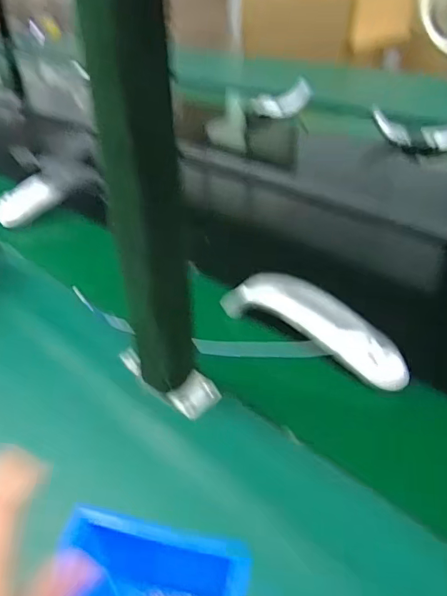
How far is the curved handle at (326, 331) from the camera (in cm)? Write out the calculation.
Opposite edges: (229, 291), (410, 380)
Actual size ≈ 20.9 cm
Size in pixels = √((410 − 229)² + (380 − 291)²) = 202 px
Focal length ≈ 480 px
Distance from the camera = focal length × actual size / size in pixels = 480 × 20.9 / 202 = 49.7 cm
